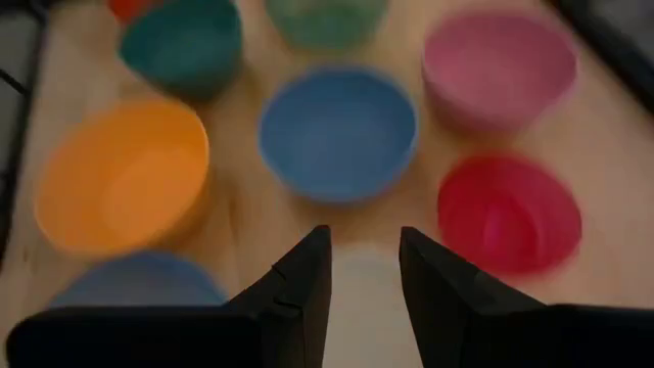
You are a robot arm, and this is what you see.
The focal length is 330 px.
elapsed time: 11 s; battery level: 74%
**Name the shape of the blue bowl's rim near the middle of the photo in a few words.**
Round, roughly circular

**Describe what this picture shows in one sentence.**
A blurry view past a black two-fingered gripper shows several colorful bowls spread over a light tan surface.

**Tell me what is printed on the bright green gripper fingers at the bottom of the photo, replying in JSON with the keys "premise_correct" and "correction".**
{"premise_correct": false, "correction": "The gripper fingers are black, not bright green, and no print is visible on them."}

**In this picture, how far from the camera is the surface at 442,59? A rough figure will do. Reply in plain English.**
In camera coordinates, the surface at 442,59 has a depth of 15 inches.

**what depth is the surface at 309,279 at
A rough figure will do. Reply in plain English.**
As far as I can tell, the surface at 309,279 is 3 inches from the camera.

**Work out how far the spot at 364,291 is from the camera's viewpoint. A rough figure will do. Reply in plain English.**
From the viewpoint of this photo, the spot at 364,291 is 12 inches away.

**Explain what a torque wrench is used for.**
A torque wrench is used to tighten a bolt or nut to a specific torque.

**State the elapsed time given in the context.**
The elapsed time is 11 seconds.

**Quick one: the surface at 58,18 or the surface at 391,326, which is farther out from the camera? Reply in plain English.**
Depth comparison of the surface at 391,326 and the surface at 58,18: the farther is the surface at 58,18.

